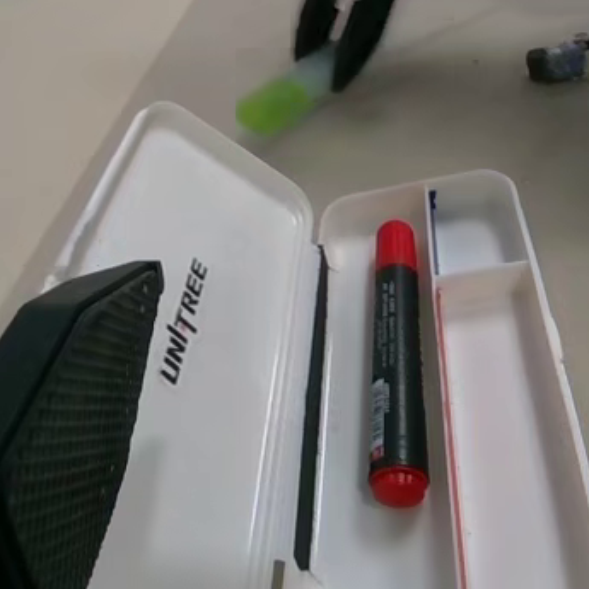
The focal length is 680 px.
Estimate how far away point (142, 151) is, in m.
0.230
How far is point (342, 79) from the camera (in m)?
0.382
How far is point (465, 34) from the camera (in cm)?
40.5
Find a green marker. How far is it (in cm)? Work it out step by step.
Position in the image: (285, 98)
Edge pixels: (245, 126), (332, 69)
Size in pixels = √((332 − 245)² + (126 − 69)²) = 104 px
Real size ≈ 6.0 cm
Depth = focal length × real size / size in pixels = 680 × 6.0 / 104 = 39.2 cm
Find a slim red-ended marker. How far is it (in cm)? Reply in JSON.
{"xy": [396, 468], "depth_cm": 18.4}
